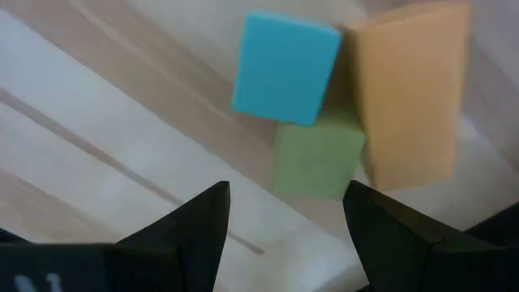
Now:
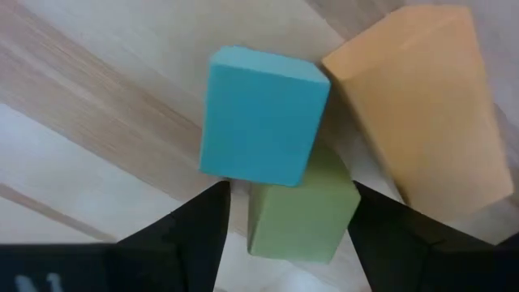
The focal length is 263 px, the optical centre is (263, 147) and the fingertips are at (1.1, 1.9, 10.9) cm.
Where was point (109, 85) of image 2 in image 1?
[165, 49]
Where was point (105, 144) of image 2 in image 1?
[157, 101]
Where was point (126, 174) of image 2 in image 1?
[174, 130]
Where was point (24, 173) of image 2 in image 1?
[91, 125]
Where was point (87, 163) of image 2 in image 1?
[141, 117]
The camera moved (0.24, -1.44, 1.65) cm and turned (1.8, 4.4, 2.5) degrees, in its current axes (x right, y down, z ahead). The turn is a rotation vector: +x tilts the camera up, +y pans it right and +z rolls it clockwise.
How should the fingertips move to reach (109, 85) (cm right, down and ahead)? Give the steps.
Same point in image 1: (165, 49)
Lens distortion: small
Without the rotation = (165, 49) rotated by (-1.8, -4.4, -2.5) degrees = (138, 60)
Disparity in x = 138 - 109 = 29 px
Pixels from centre = 138 - 263 = -125 px
Depth = (focal length * move right - pixels from centre * move ahead) / disparity = (263 * 0.24 - (-125) * 1.65) / 29 = (63.12 - (-206.25)) / 29 = 269.37 / 29 = 9.3 cm
Right of the camera = (x - centre x) * depth / focal length = (109 - 263) * 9.3 / 263 = -5.4 cm
Down from the camera = (y - centre y) * depth / focal length = (85 - 147) * 9.3 / 263 = -2.2 cm
From the fingertips = (right, down, depth) - fingertips = (-5.4, -2.2, 9.3) - (1.1, 1.9, 10.9) = (-6.5, -4.1, -1.6) cm
Between the fingers? no
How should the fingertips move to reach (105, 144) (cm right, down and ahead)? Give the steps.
Same point in image 1: (157, 101)
Lens distortion: small
Without the rotation = (157, 101) rotated by (-1.8, -4.4, -2.5) degrees = (131, 113)
Disparity in y = 113 - 144 = -31 px
Pixels from centre = 113 - 147 = -34 px
Depth = (focal length * move down - pixels from centre * move ahead) / disparity = (263 * (-1.44) - (-34) * 1.65) / (-31) = (-378.72 - (-56.1)) / (-31) = -322.62 / (-31) = 10.4 cm
Right of the camera = (x - centre x) * depth / focal length = (105 - 263) * 10.4 / 263 = -6.2 cm
Down from the camera = (y - centre y) * depth / focal length = (144 - 147) * 10.4 / 263 = -0.1 cm
From the fingertips = (right, down, depth) - fingertips = (-6.2, -0.1, 10.4) - (1.1, 1.9, 10.9) = (-7.3, -2.0, -0.5) cm
Between the fingers? no
